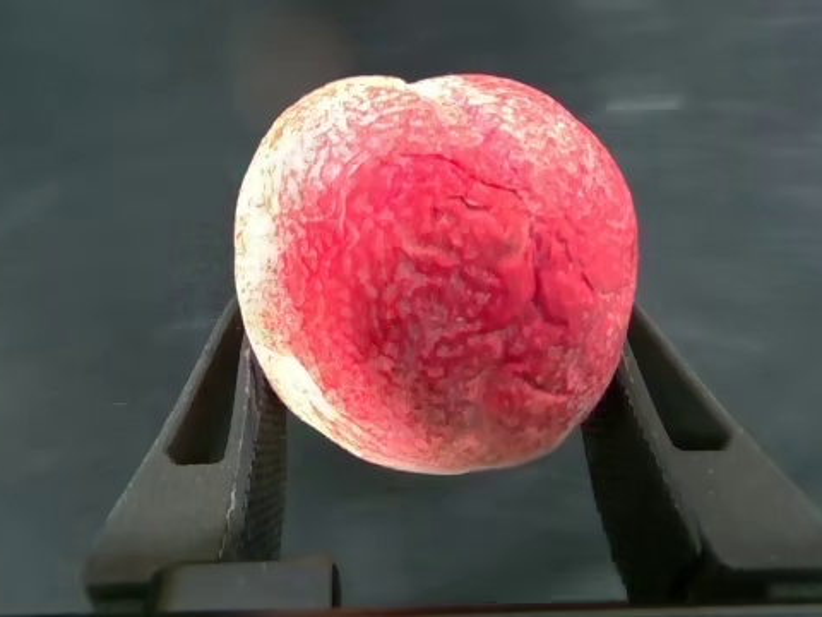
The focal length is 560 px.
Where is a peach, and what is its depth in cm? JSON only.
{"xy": [439, 223], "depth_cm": 6.5}
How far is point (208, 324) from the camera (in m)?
0.184
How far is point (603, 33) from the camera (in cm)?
18.8
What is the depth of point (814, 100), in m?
0.214
